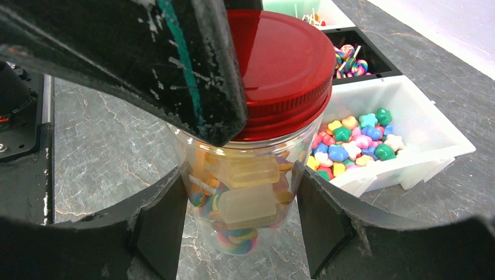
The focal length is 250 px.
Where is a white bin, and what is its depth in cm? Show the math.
Position in the image: (434, 138)
Opposite edges: (389, 77), (407, 189)
Size in the image = √((407 - 389)² + (189 - 77)²) = 113 px
Real size ≈ 13.8 cm
Depth = focal length × real size / size in the image = 250 × 13.8 / 113 = 30.5 cm
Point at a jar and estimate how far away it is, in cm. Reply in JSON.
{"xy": [241, 176], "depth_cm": 9.0}
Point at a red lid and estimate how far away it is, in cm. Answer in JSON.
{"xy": [284, 49], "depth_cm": 8.1}
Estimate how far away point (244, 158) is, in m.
0.08
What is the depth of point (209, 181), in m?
0.10
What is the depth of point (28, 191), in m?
0.29
